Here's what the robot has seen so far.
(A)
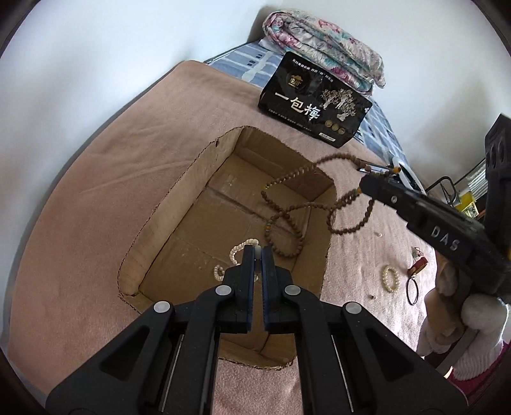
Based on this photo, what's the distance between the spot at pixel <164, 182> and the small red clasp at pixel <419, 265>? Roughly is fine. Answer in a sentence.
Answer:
The small red clasp at pixel <419, 265> lies at a distance from the spot at pixel <164, 182> of about 21 inches.
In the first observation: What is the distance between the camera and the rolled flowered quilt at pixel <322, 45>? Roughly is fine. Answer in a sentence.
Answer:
Seen from the camera, the rolled flowered quilt at pixel <322, 45> lies at a depth of 29 inches.
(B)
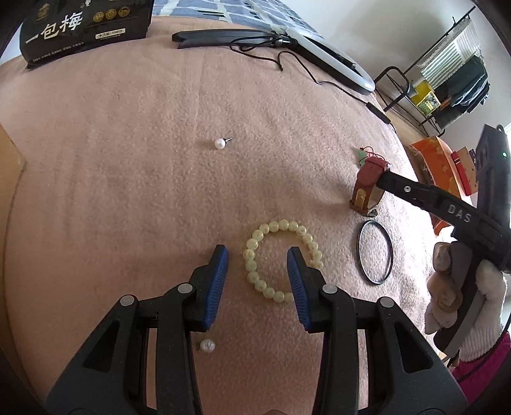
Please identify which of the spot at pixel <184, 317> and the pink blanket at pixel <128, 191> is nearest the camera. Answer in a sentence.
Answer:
Looking at the spot at pixel <184, 317> and the pink blanket at pixel <128, 191>, the camera sits closer to the spot at pixel <184, 317>.
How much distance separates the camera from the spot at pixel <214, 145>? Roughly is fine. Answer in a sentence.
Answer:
From the lens, the spot at pixel <214, 145> is about 6 inches away.
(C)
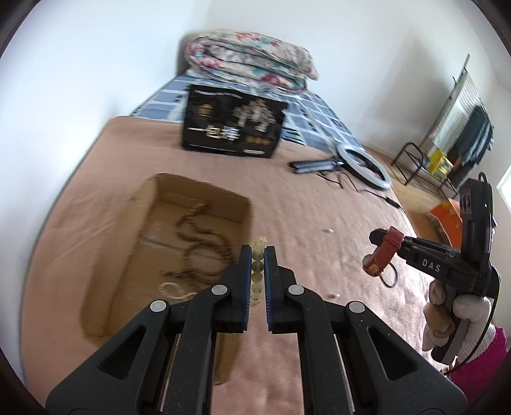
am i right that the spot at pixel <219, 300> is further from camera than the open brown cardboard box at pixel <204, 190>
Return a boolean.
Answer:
false
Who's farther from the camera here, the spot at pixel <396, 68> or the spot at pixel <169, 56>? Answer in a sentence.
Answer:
As for the spot at pixel <396, 68> and the spot at pixel <169, 56>, the farther away is the spot at pixel <396, 68>.
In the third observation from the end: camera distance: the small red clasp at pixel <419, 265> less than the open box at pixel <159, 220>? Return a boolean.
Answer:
false
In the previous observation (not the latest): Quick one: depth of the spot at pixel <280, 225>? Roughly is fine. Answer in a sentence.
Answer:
From the lens, the spot at pixel <280, 225> is about 6 inches away.
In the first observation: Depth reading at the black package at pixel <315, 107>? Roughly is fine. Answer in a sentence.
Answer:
The camera is separated from the black package at pixel <315, 107> by 15 inches.
